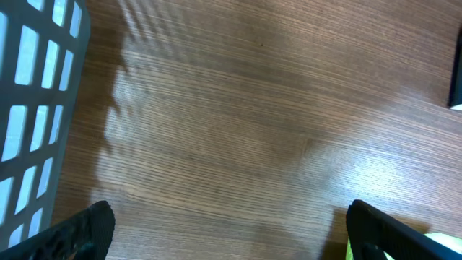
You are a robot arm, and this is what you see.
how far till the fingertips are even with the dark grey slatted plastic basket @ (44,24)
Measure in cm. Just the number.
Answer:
7.8
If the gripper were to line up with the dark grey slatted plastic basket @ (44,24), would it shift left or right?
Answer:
left
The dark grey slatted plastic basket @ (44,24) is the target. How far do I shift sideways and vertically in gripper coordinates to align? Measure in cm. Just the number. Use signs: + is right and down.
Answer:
[-10.9, -6.8]
